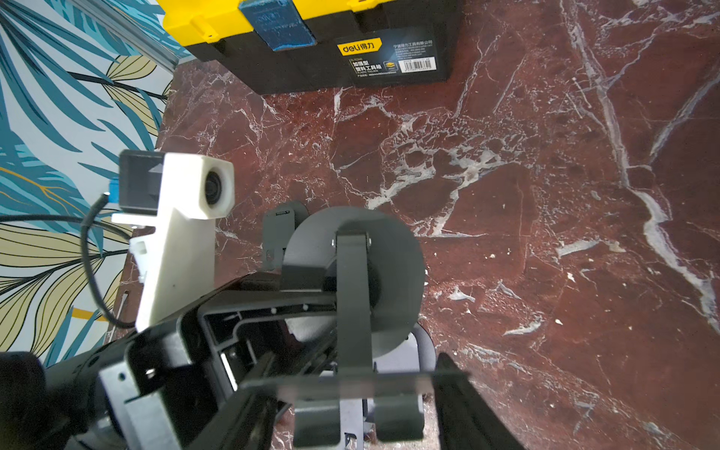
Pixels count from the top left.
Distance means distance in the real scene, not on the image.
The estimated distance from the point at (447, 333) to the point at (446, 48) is 28 centimetres.
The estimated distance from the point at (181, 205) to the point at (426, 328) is 25 centimetres.
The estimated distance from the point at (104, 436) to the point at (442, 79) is 40 centimetres.
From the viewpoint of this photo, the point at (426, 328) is 28 centimetres away.
